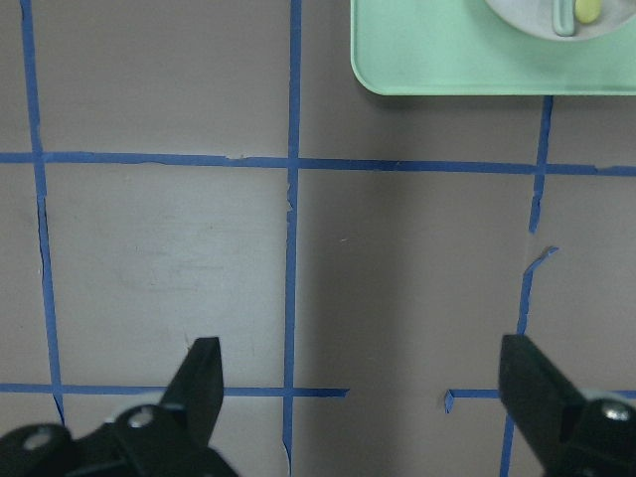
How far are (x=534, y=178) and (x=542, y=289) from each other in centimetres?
11.4

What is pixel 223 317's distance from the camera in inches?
18.55

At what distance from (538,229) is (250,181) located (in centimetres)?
28.5

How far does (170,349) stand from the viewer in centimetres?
47.7

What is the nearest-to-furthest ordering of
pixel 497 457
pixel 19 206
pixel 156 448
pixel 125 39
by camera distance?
pixel 156 448 < pixel 125 39 < pixel 19 206 < pixel 497 457

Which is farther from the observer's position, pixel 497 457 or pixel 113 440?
pixel 497 457

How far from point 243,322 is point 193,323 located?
0.051m

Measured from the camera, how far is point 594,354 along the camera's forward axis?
0.488 metres

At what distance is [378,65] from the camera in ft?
1.389

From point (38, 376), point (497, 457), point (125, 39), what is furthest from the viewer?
point (497, 457)

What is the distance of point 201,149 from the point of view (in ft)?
1.435

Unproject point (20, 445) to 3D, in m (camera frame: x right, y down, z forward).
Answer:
(-0.059, 0.041, 0.089)

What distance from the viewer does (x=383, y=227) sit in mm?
456

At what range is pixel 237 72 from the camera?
0.424 meters

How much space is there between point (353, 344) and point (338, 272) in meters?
0.078

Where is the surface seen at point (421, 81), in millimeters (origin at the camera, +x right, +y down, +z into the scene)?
(88, -142, 426)

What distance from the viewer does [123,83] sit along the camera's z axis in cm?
42.4

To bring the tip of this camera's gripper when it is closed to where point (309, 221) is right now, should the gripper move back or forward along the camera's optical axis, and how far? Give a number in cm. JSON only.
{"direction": "forward", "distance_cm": 29.4}

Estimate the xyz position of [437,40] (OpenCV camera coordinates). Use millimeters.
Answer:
(101, -178, 419)

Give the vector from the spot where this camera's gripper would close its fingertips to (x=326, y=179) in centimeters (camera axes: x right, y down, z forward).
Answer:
(-1.1, -9.4, 28.6)

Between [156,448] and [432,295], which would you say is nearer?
[156,448]

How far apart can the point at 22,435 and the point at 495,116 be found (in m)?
0.436

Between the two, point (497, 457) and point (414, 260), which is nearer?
point (414, 260)

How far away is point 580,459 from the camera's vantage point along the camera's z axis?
0.257 ft

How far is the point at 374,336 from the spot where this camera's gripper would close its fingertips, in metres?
0.328

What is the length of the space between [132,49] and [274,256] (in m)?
0.230

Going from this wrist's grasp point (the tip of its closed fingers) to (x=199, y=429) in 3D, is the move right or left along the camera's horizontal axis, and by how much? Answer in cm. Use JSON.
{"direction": "left", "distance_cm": 4.4}
